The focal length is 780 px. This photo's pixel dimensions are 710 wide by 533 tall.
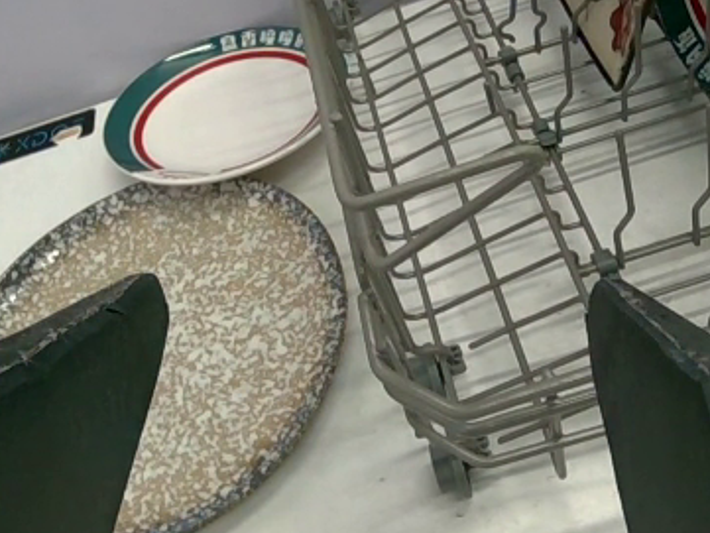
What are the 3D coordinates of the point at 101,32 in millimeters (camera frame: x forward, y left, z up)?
(646, 212, 197)

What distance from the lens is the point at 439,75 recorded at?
589mm

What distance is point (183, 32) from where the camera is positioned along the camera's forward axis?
0.661m

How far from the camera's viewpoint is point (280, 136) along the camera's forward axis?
23.33 inches

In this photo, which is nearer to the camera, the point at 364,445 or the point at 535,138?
the point at 364,445

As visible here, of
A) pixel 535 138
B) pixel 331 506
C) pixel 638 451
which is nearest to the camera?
pixel 638 451

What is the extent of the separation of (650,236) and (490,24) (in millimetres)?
213

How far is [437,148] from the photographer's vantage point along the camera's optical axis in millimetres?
551

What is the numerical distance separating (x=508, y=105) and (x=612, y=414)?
434 mm

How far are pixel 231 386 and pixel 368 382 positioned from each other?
86 millimetres

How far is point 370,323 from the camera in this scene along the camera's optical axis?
30.6 cm

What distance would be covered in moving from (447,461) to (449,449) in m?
0.054

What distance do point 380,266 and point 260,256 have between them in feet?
0.785

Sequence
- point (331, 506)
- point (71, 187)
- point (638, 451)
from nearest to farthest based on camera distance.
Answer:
point (638, 451)
point (331, 506)
point (71, 187)

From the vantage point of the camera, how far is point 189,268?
1.794 ft

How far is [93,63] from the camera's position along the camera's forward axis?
2.192 ft

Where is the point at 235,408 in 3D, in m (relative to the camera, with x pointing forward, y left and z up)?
(0.474, 0.071, -0.084)

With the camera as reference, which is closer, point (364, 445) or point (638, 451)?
point (638, 451)

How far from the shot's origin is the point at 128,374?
135 millimetres

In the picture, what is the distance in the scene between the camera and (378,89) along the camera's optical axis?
23.68 inches

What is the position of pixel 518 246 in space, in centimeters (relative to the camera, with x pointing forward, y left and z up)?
(48.8, -10.4, 1.3)

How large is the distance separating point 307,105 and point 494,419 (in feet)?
1.199

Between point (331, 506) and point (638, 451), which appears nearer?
point (638, 451)
